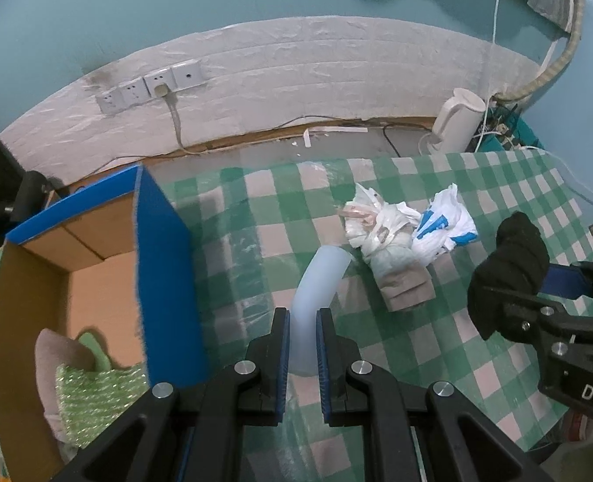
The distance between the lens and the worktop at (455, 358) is 8.7 inches.
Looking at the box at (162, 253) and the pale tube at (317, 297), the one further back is the box.
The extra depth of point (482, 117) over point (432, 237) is 15.2 inches.
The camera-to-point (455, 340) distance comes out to 9.1 inches.
